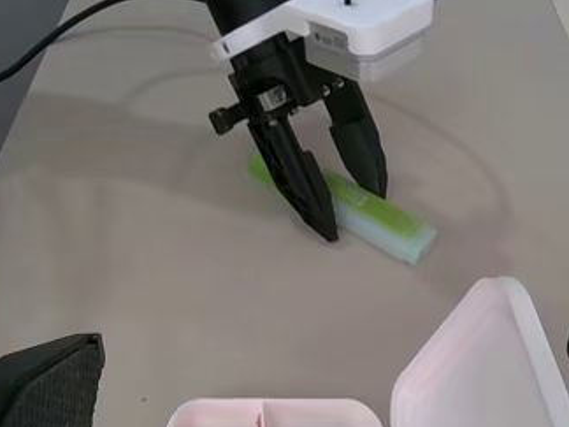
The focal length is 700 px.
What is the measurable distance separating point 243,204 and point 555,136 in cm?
20.5

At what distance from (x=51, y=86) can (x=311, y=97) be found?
0.176 m

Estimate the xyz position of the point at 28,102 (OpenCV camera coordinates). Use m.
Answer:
(-0.145, -0.062, 0.403)

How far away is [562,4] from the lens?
57.5 centimetres

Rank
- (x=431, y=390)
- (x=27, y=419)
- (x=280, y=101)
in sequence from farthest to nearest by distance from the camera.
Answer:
(x=280, y=101) → (x=431, y=390) → (x=27, y=419)

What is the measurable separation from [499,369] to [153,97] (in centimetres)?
28.1

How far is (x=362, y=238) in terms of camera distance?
34.9 cm

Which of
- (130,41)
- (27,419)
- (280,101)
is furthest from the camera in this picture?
(130,41)

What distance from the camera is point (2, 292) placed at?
0.301 m

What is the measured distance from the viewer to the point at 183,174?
1.220ft

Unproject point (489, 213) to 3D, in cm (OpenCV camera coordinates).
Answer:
(10.9, 0.1, 37.4)

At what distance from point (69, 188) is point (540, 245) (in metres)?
0.242

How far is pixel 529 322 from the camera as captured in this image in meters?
0.196

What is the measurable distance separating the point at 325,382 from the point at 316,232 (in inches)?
3.52

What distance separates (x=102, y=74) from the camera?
0.430m

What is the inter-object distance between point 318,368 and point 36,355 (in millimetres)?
215

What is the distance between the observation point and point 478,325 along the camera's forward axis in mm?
221

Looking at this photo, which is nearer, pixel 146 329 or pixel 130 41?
pixel 146 329

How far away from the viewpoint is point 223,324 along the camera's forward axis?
11.84 inches

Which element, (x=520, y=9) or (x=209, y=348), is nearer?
(x=209, y=348)

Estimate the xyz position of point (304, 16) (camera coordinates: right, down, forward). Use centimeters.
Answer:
(0.8, -8.0, 29.7)

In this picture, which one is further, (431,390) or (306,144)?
(306,144)

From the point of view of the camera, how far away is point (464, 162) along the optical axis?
405 millimetres
